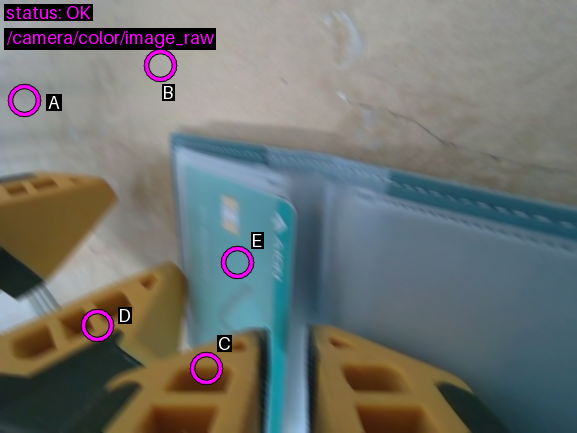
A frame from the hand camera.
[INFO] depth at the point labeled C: 72 mm.
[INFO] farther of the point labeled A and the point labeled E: The point labeled A.
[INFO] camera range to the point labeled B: 144 mm.
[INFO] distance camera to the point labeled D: 114 mm.
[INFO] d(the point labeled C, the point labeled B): 123 mm.
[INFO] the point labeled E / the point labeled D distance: 50 mm.
